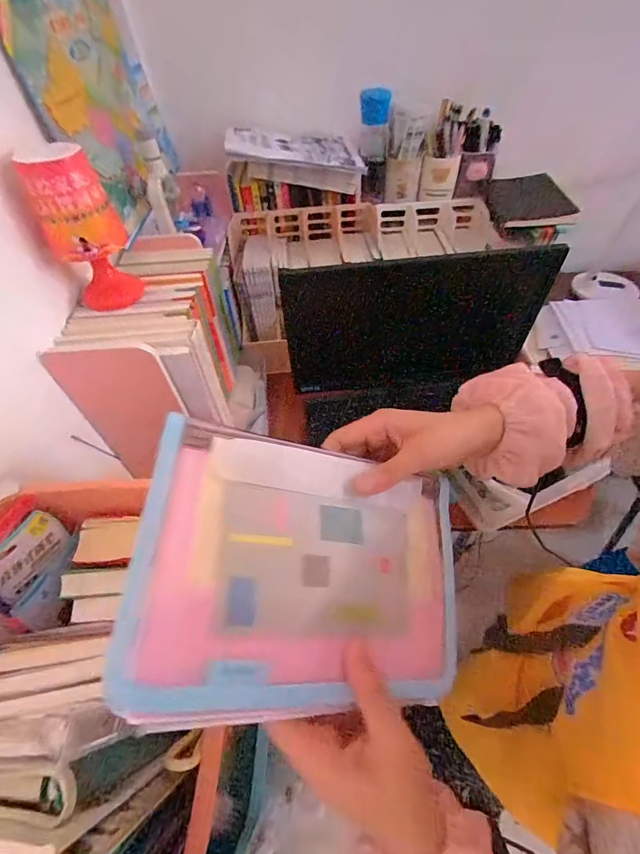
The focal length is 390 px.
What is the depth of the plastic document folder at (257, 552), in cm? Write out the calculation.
Endpoints: (110, 636), (457, 636)
True size: about 23.4 cm
Apparent size = 457 - 110 = 347 px
Depth = focal length * true size / apparent size = 390 * 23.4 / 347 = 26.3 cm
